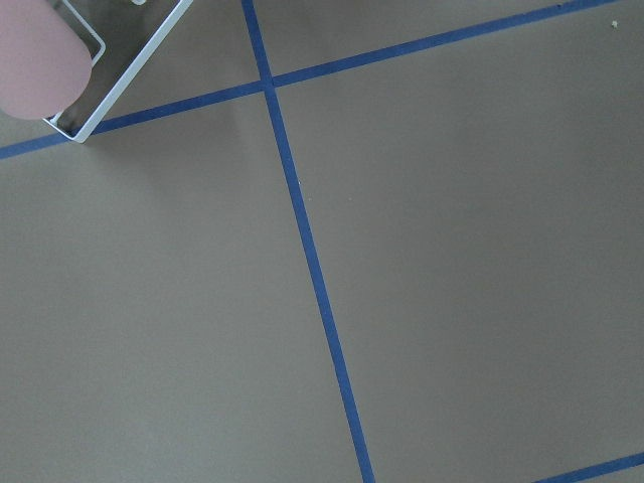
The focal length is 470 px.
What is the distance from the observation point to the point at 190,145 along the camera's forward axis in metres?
0.410

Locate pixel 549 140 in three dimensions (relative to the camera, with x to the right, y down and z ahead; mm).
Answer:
(200, -91, 411)

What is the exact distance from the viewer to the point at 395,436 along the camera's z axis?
410mm

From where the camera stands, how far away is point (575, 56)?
412 millimetres

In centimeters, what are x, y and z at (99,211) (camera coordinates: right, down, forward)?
(-19.5, -2.8, 40.9)

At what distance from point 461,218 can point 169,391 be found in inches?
11.70

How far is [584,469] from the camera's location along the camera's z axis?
41.0cm

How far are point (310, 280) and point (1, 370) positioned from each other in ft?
0.927

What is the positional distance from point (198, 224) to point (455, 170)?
0.230m

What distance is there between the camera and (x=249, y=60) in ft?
1.348

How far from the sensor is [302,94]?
0.411m

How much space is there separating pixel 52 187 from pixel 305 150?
0.224 meters

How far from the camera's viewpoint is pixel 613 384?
1.347ft

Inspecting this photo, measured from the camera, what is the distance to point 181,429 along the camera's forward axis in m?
0.409

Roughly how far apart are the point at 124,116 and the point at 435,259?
300mm

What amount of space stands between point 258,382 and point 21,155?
0.288 metres

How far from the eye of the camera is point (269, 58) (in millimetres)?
411

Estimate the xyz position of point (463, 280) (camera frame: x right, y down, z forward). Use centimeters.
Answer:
(12.4, 3.2, 41.1)
